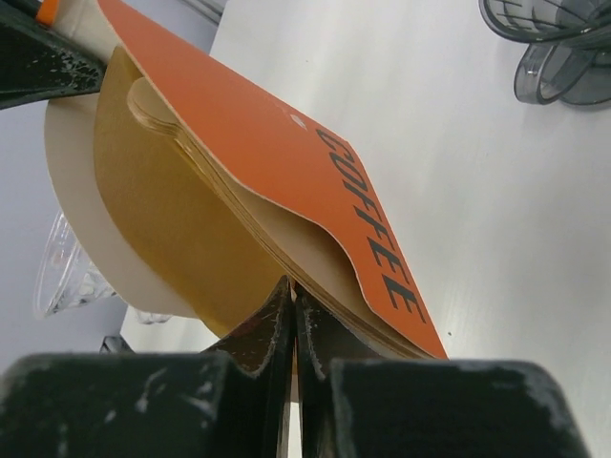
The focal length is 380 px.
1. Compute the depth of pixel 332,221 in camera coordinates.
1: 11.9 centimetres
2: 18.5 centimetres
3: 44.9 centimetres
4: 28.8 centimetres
1: 11.9 centimetres
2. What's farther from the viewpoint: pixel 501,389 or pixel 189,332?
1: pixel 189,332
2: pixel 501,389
1: pixel 189,332
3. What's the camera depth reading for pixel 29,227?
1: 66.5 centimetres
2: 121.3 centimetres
1: 66.5 centimetres
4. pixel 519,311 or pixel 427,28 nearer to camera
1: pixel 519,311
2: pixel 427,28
1: pixel 519,311
